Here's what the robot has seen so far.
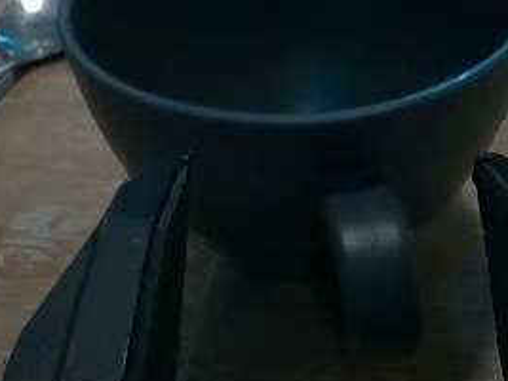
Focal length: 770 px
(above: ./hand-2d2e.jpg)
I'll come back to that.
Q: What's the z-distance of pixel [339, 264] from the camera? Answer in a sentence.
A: The depth is 4.4 inches.
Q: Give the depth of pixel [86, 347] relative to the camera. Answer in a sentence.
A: It's about 2.9 inches away.
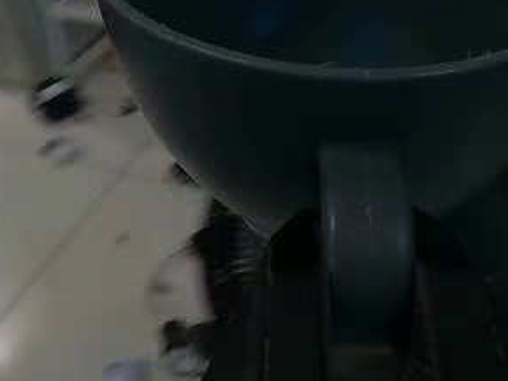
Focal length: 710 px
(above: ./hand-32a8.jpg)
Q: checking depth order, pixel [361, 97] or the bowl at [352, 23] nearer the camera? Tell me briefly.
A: Closer: pixel [361, 97]
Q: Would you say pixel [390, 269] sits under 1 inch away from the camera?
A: No
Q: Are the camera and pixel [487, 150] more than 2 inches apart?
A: Yes
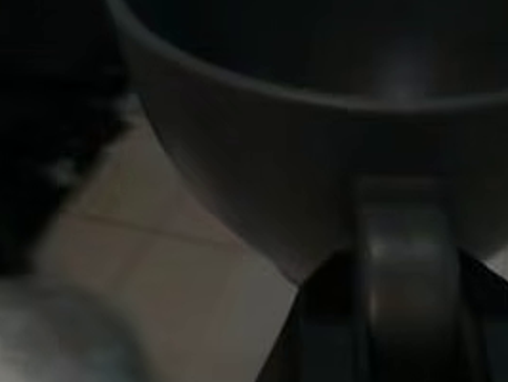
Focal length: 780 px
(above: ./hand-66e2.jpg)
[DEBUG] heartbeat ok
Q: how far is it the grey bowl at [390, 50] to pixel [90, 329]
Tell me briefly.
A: Straight line: 32.2 inches.
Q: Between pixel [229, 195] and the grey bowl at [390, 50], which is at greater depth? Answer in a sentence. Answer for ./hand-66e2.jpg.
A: The grey bowl at [390, 50] is deeper.
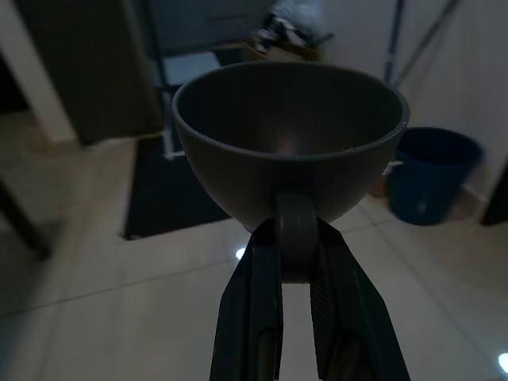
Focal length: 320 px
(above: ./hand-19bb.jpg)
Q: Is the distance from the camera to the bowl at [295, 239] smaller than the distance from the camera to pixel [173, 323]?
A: Yes
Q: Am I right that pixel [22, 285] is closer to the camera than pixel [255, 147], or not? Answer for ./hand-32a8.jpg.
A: No
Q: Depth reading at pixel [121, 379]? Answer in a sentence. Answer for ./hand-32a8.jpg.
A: It's about 39.8 inches away.
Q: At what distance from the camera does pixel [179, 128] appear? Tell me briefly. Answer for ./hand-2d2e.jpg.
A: Looks like 4.7 inches.
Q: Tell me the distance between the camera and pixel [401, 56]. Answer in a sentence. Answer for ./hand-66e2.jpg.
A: Its depth is about 7.2 inches.
